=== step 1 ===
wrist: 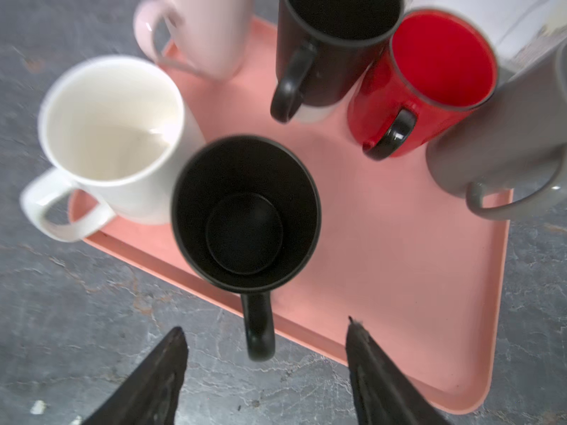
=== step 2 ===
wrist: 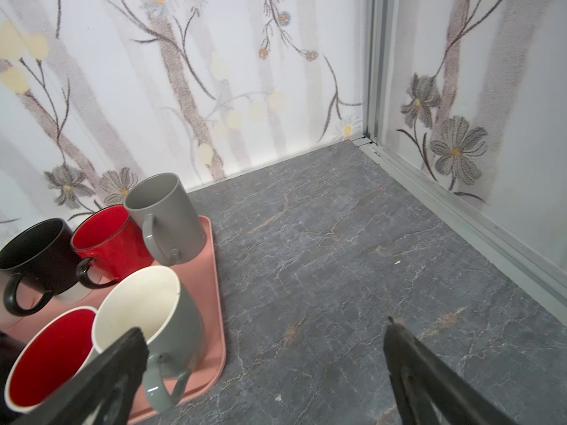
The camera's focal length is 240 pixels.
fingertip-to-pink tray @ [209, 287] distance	26 cm.
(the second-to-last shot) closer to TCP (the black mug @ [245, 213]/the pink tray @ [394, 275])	The black mug.
